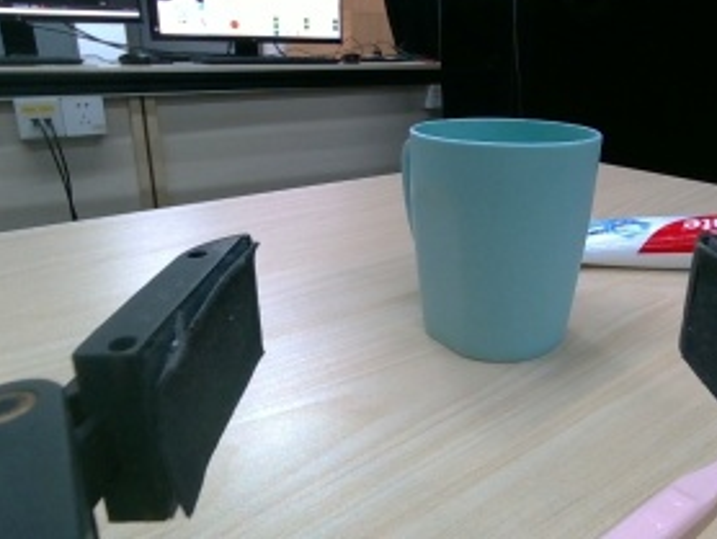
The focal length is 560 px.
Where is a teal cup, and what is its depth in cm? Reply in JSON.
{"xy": [501, 171], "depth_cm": 22.0}
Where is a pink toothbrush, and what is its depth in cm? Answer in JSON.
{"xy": [682, 506], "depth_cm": 17.3}
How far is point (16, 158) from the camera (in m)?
1.18
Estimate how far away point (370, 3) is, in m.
2.96
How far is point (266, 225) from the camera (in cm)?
44.8
